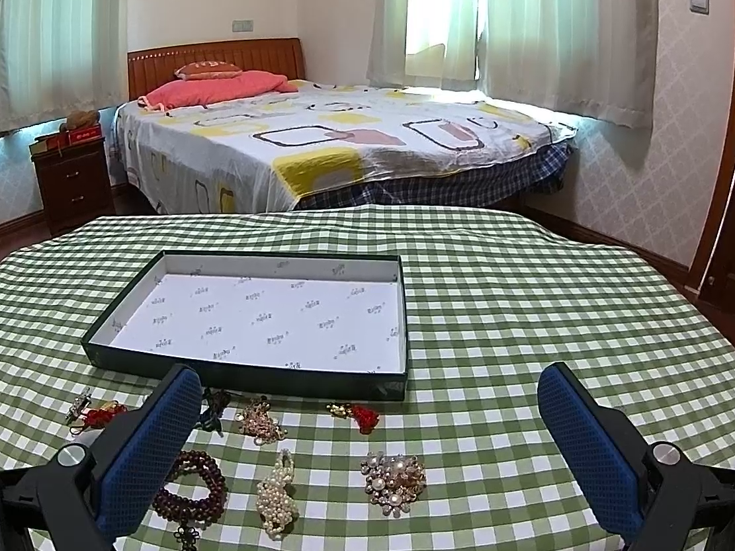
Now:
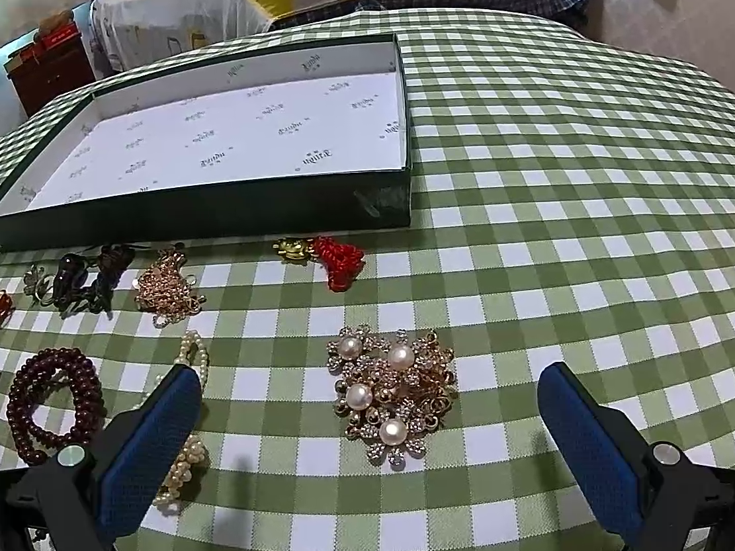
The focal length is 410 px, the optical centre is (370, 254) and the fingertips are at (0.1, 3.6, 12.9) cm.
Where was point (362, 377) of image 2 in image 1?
[379, 475]
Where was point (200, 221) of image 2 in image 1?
[275, 385]
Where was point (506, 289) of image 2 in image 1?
[454, 437]
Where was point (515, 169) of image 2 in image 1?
[468, 365]
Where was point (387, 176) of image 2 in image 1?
[394, 376]
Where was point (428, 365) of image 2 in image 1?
[412, 471]
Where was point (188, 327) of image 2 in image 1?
[278, 447]
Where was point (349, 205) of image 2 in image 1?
[370, 389]
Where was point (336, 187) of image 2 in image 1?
[364, 380]
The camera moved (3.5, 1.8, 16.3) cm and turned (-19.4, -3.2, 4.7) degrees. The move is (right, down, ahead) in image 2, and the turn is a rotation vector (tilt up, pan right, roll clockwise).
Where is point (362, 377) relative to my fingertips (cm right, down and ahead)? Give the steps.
Match in image 1: (379, 475)
Lens distortion: too large to triangulate
Depth by eye ≈ 14.0 cm
Right of the camera = (x - centre x) · depth / focal length = (362 - 370) · 14.0 / 410 = -0.3 cm
Down from the camera = (y - centre y) · depth / focal length = (377 - 254) · 14.0 / 410 = 4.2 cm
From the fingertips = (right, down, depth) - fingertips = (-0.3, 4.2, 14.0) - (0.1, 3.6, 12.9) = (-0.4, 0.6, 1.1) cm
If I closed now, would that point be between the fingertips? maybe
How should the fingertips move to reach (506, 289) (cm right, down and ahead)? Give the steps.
Match in image 1: (454, 437)
Lens distortion: too large to triangulate
Depth by eye ≈ 17.1 cm
Right of the camera ≈ 5.9 cm
Down from the camera ≈ 1.5 cm
From the fingertips = (right, down, depth) - fingertips = (5.9, 1.5, 17.1) - (0.1, 3.6, 12.9) = (5.8, -2.1, 4.2) cm
If I closed now, would that point be between the fingertips? no
